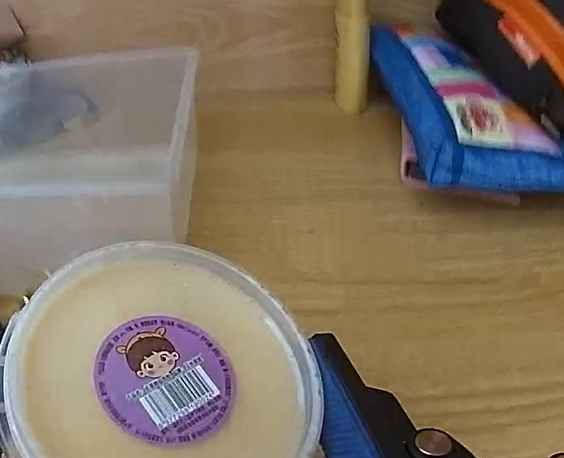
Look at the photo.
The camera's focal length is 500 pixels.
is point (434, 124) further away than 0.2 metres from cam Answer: yes
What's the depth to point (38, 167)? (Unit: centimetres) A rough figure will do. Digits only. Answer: 34
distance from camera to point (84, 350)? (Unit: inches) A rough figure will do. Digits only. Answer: 4
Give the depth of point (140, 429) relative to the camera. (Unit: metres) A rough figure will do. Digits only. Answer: 0.08
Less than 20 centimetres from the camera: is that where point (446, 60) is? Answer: no
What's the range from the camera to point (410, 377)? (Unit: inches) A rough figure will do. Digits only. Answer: 8
